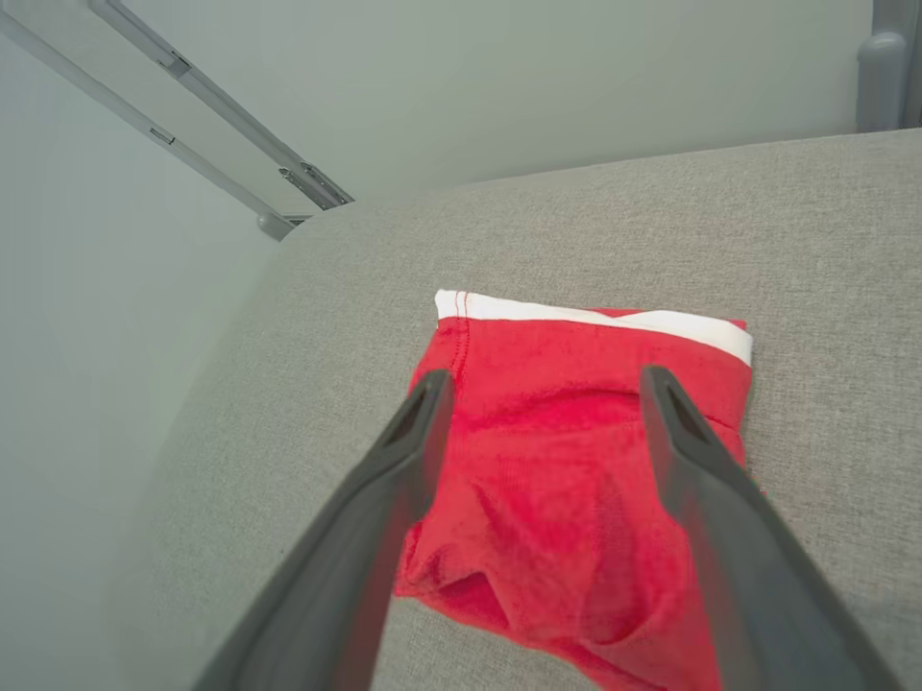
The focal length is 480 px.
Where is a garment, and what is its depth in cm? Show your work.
Location: (549, 462)
Edge pixels: (556, 656), (588, 309)
Apparent size = sqrt((588 - 556)^2 + (656 - 309)^2) = 348 px
Real size ≈ 13.9 cm
Depth = focal length * real size / apparent size = 480 * 13.9 / 348 = 19.2 cm
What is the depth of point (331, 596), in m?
0.061
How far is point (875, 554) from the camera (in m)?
0.171
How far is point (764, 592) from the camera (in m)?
0.062
